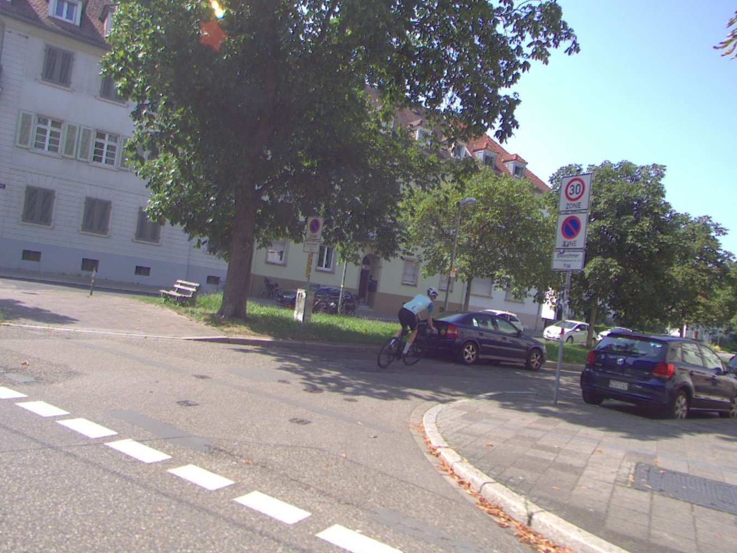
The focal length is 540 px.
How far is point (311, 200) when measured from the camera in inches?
536

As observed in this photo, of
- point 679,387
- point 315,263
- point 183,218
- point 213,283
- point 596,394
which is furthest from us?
point 315,263

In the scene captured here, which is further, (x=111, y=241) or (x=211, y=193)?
(x=111, y=241)

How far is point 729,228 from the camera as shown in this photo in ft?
103

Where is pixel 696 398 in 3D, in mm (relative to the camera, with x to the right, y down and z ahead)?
(5626, 2017, 9395)

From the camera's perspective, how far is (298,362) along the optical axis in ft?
33.4

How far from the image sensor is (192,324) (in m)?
13.5

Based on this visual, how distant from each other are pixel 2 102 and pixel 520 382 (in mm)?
25752

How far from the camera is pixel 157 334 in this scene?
38.7 ft

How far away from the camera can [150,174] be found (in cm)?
1528

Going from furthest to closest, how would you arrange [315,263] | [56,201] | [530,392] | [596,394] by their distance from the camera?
[315,263]
[56,201]
[530,392]
[596,394]

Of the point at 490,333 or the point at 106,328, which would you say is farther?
the point at 490,333

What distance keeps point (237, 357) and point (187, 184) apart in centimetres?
736

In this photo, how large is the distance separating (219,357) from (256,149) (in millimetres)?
5827

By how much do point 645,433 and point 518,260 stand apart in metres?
12.8

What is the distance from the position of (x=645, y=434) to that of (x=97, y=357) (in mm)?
7858

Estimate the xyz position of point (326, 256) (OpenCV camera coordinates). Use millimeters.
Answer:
(-2721, -1259, 35125)

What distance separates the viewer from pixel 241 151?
12682 mm

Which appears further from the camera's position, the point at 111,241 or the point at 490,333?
the point at 111,241

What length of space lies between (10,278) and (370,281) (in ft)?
70.5

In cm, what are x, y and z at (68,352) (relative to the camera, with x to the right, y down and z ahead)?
(-452, 110, 805)

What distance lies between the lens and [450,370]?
39.9ft

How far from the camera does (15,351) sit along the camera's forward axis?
300 inches
